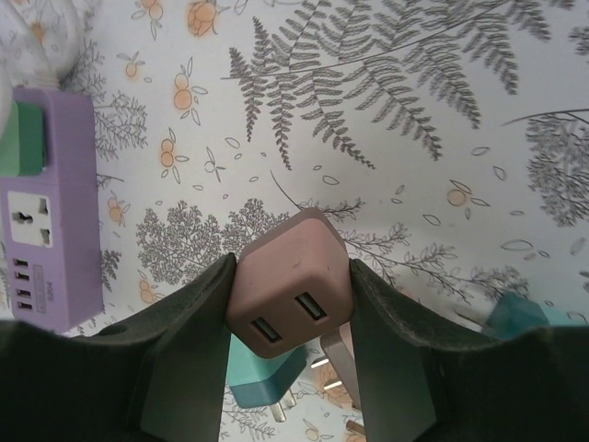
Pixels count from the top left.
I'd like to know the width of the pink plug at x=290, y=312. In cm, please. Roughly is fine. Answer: roughly 5 cm
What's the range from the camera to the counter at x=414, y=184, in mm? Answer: roughly 166 mm
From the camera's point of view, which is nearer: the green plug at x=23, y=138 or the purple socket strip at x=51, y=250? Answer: the green plug
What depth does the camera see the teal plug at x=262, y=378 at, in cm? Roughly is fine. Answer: roughly 17 cm
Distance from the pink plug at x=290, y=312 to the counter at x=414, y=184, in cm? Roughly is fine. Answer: roughly 9 cm
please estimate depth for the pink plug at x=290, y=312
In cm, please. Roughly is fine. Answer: roughly 12 cm
